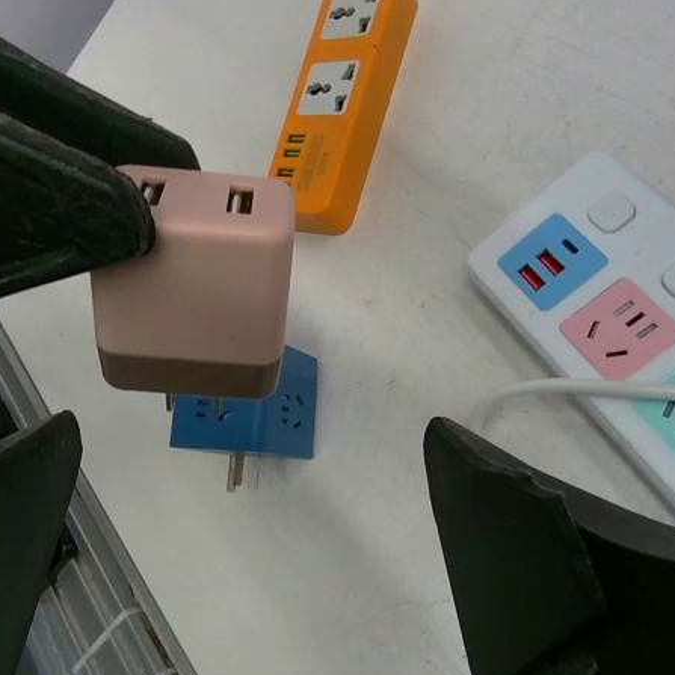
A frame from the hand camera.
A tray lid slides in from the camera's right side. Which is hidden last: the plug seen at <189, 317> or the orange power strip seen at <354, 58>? the plug
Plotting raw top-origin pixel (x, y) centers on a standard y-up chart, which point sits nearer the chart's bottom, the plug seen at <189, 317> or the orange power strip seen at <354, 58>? the orange power strip
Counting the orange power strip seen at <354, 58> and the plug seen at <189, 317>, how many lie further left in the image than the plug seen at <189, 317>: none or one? none
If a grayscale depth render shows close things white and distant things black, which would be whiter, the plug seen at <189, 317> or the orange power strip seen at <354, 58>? the plug
